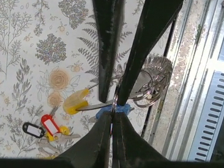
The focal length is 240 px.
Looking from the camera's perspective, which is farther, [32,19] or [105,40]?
[32,19]

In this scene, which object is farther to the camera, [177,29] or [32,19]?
[32,19]

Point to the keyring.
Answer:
(150, 85)

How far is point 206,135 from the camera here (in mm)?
433

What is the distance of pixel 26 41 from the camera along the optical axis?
467mm

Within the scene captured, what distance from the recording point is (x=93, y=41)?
45.0 centimetres

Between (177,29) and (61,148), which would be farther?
(61,148)

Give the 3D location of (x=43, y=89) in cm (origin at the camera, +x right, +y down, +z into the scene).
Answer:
(-13.5, 1.0, 46.9)

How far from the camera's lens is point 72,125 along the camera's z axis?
46.6cm

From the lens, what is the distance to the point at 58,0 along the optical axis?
45.3cm

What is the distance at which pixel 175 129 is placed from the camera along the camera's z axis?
1.443 feet

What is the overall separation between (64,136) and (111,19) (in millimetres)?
393

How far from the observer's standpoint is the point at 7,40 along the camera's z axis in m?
0.472

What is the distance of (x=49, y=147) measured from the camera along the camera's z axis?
47.4 cm

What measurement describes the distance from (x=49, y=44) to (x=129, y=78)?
0.366 m

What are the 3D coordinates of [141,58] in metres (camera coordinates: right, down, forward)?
(0.015, -0.013, 0.119)

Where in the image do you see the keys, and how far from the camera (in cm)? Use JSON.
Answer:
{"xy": [50, 126], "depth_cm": 46.3}

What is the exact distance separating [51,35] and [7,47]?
94 millimetres

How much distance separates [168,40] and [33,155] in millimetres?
347
